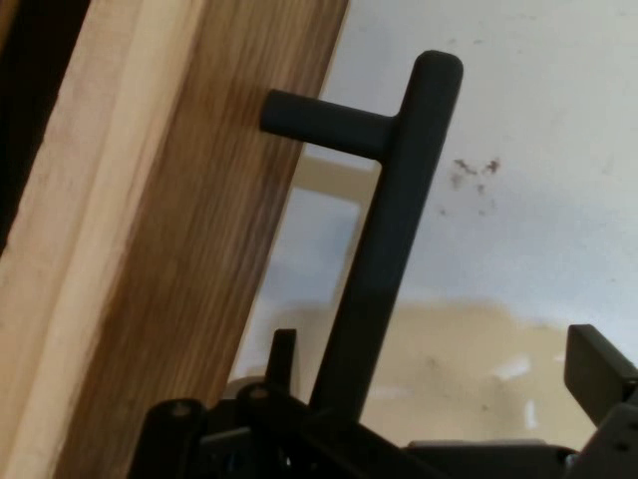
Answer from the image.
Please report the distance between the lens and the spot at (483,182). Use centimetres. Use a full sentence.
The distance from the camera to the spot at (483,182) is 23.7 centimetres.
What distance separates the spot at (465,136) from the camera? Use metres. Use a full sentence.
The depth of the spot at (465,136) is 0.241 metres.
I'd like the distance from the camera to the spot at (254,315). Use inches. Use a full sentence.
The spot at (254,315) lies at roughly 9.8 inches from the camera.
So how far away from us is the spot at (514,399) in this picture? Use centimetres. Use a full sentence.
The spot at (514,399) lies at roughly 22.3 centimetres from the camera.
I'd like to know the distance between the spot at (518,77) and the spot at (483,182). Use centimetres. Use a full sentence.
The real-world distance between the spot at (518,77) and the spot at (483,182) is approximately 4.4 centimetres.
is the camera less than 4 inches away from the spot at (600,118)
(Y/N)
N
